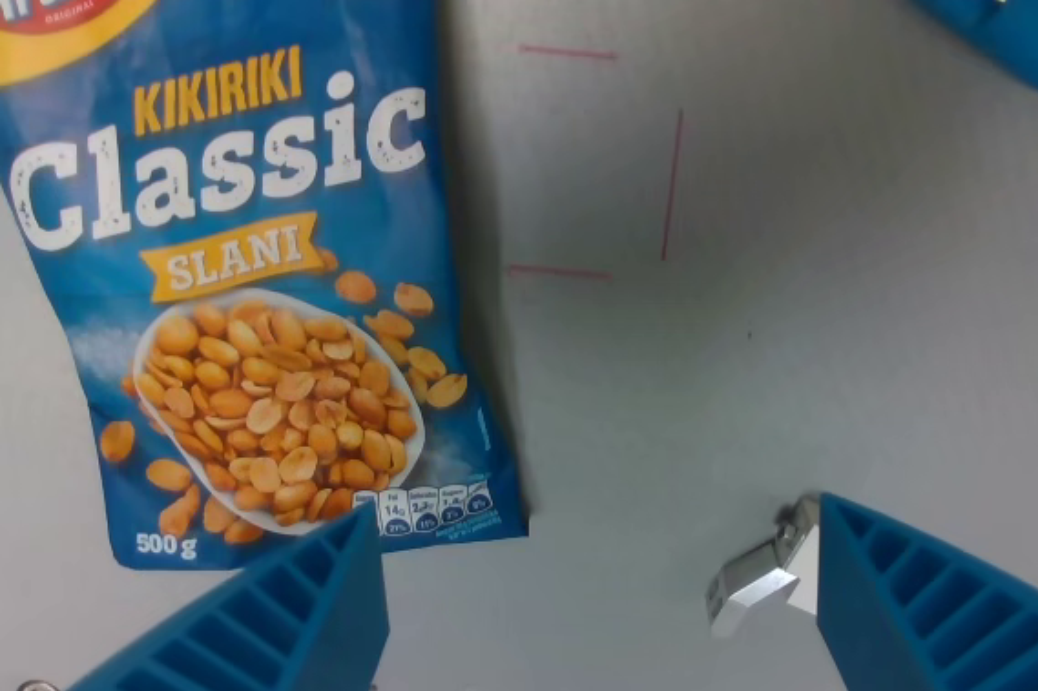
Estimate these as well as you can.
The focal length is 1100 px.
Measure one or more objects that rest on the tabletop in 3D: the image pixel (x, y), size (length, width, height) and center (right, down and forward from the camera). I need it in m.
small silver metal part: [785, 566], [0.056, 0.026, 0.021], [0.089, 0.079, 0.376] m

